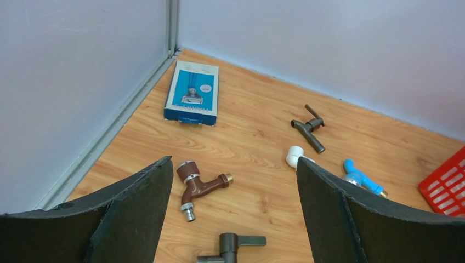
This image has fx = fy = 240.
Camera's view: is leftward or rightward the way to push the brown faucet at (199, 188) so it ends up touching the blue-handled faucet at (356, 177)? -> rightward
After turning the image a quarter turn clockwise, would the blue-handled faucet at (356, 177) sit below or above the brown faucet at (199, 188)? -> below
